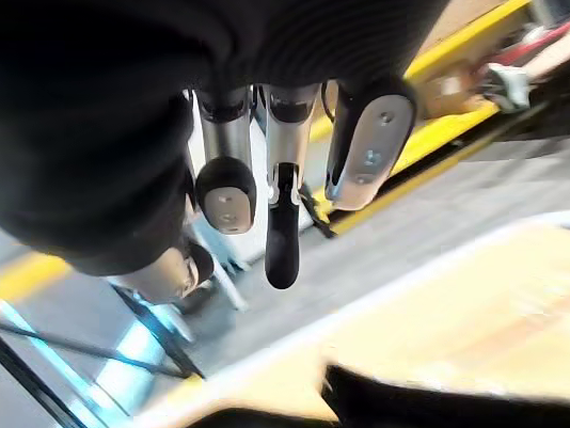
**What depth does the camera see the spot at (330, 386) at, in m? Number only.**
0.179

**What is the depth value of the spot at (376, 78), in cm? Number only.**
7.6

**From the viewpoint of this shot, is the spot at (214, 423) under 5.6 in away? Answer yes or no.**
no

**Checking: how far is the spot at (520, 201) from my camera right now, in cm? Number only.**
126.3

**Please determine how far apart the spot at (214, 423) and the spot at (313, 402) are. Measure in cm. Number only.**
7.1

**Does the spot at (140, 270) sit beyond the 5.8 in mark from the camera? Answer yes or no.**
no

